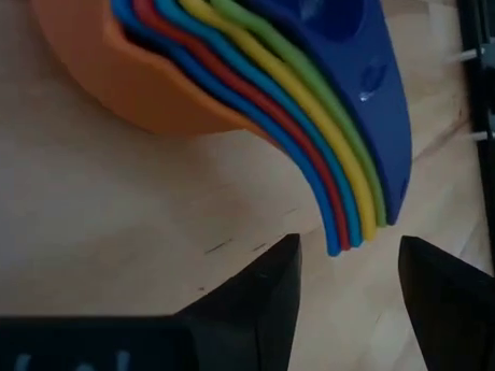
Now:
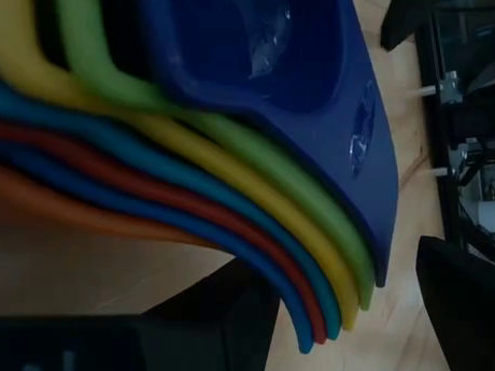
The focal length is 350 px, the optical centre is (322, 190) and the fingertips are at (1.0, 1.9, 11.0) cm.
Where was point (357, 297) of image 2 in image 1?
[375, 214]
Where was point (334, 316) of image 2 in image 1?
[355, 225]
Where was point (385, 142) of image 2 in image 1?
[396, 88]
